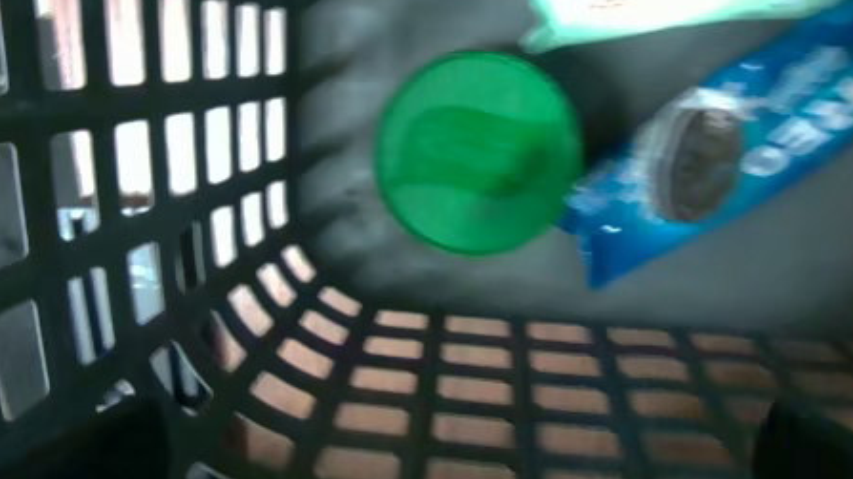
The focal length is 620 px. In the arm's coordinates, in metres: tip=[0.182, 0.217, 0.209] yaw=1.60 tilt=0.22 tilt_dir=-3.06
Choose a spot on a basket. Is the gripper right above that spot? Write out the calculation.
Basket: at (86, 270)
Where the gripper would land: (459, 236)
Offset right in the picture ~ -0.095 m
Offset up in the picture ~ 0.003 m
Picture right, in the arm's axes = (cos(yaw), sin(yaw)) = (cos(1.60), sin(1.60)) = (-0.029, 1.000)
Picture up, in the arm's axes = (-sin(yaw), cos(yaw)) = (-1.000, -0.029)
Move = offset right * picture right + offset up * picture up = -0.095 * (-0.029, 1.000) + 0.003 * (-1.000, -0.029) = (0.000, -0.095) m
Goal = tip + move = (0.182, 0.217) + (0.000, -0.095) = (0.182, 0.122) m
Length of the move = sqrt(0.000**2 + (-0.095)**2) = 0.095 m
Lined up (within 0.02 m)? 0.095 >= 0.02, so no
